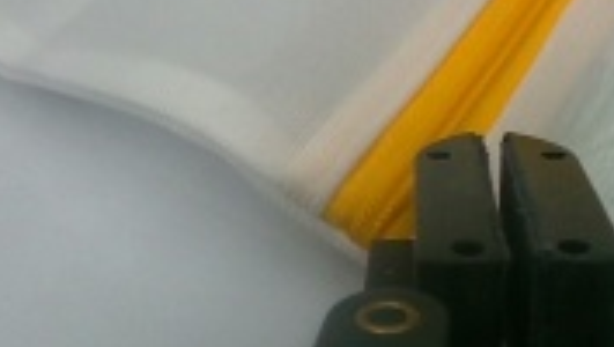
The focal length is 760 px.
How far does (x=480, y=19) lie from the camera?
0.452 feet

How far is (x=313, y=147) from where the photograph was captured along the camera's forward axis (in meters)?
0.125

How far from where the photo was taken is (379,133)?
0.120 m

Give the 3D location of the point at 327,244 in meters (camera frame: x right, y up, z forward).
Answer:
(0.004, -0.011, 0.121)

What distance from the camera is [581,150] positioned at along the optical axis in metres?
0.124

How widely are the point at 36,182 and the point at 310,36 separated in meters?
0.056

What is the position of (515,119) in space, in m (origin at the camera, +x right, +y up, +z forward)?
(0.036, 0.009, 0.127)

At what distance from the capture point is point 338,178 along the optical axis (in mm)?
113

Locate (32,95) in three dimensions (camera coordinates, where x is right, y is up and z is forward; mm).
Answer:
(-51, 15, 157)

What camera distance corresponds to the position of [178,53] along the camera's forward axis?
6.00 inches

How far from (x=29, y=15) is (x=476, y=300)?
0.403ft

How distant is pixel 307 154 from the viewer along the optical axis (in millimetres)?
122

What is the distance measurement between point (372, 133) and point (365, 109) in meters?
0.010

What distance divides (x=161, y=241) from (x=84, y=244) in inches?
0.52

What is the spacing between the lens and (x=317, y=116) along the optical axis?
133 mm

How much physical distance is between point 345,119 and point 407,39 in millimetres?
22

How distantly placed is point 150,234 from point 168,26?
46 mm

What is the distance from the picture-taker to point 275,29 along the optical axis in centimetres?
15.0
